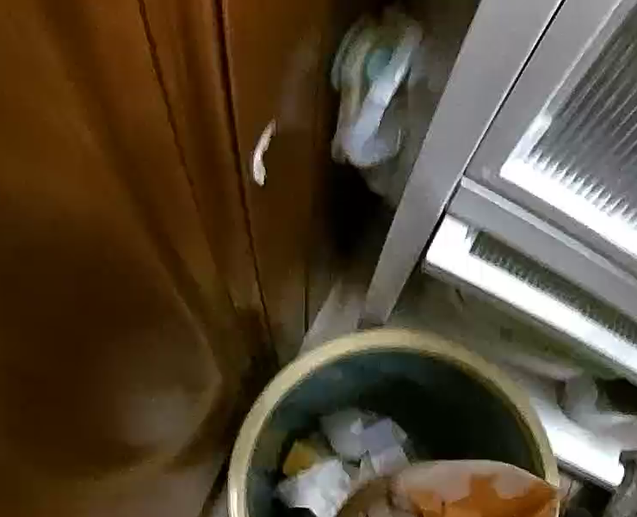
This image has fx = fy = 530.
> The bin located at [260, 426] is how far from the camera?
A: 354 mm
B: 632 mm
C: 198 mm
A
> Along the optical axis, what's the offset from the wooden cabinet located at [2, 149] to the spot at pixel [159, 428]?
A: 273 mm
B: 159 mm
B
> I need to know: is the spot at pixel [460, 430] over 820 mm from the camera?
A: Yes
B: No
B
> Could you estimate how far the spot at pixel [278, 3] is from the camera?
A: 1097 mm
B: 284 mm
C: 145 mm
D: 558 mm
C
